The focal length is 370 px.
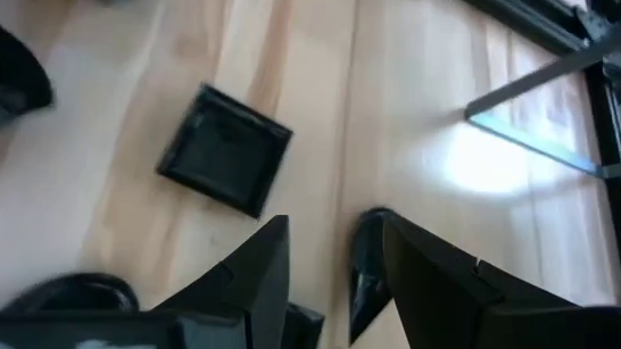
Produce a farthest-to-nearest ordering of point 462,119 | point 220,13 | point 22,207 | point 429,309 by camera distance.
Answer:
point 462,119
point 220,13
point 22,207
point 429,309

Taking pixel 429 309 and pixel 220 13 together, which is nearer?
pixel 429 309

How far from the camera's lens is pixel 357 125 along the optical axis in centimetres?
27.8

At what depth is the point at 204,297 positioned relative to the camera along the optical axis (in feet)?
0.199

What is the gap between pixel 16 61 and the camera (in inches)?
6.52

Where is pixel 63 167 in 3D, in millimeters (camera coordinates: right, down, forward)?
(-125, -3, 185)

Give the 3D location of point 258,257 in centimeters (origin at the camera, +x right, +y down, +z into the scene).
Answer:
(-1.1, 1.7, 7.6)

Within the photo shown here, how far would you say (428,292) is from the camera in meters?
0.078

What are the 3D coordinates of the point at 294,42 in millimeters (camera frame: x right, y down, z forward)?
(-12, -98, 273)

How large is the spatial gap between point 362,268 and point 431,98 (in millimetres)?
173

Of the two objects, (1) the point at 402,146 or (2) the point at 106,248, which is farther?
(1) the point at 402,146

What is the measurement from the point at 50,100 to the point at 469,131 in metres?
0.313

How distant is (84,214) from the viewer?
0.184 m

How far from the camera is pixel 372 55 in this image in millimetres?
307

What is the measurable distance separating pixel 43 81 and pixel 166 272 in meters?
0.107

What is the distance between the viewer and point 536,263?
0.330 m

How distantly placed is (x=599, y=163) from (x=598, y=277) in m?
0.142

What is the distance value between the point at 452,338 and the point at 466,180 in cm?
27.2

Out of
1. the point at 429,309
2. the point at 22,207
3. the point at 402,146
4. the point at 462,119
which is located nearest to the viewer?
the point at 429,309

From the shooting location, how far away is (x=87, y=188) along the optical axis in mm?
187

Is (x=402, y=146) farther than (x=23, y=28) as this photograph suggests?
Yes

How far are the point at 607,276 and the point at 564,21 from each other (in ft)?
0.999

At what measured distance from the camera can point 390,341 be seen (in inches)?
9.50
